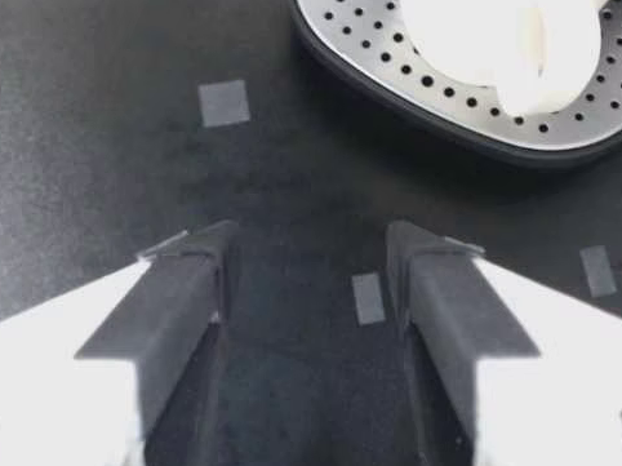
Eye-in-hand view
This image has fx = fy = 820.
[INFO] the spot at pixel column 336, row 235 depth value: 32 cm
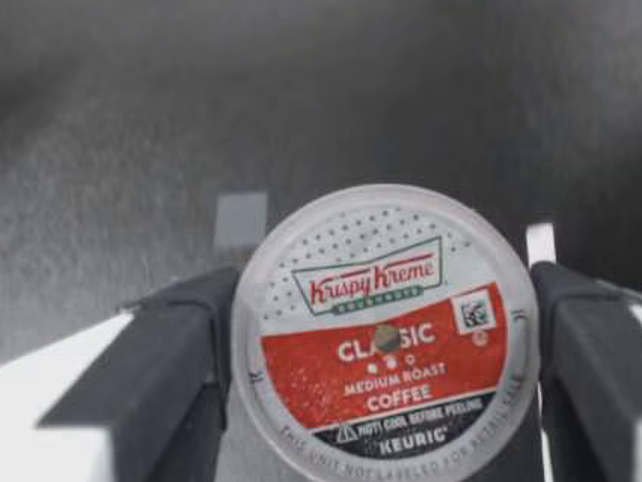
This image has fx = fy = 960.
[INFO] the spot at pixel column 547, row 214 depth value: 33 cm
